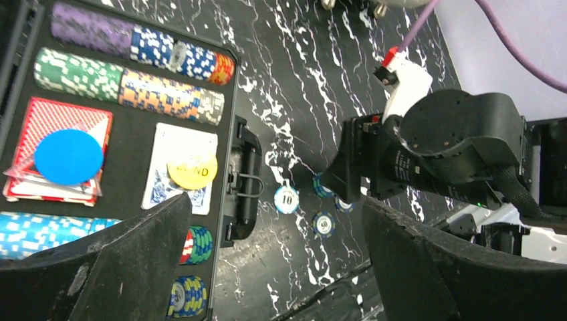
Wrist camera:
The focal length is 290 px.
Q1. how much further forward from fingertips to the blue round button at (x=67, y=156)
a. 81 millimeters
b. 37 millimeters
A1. a. 81 millimeters

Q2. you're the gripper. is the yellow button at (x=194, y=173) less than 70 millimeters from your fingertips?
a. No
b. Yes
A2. a. No

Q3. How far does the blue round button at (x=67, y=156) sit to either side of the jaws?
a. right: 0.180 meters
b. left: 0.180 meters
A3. b. left: 0.180 meters

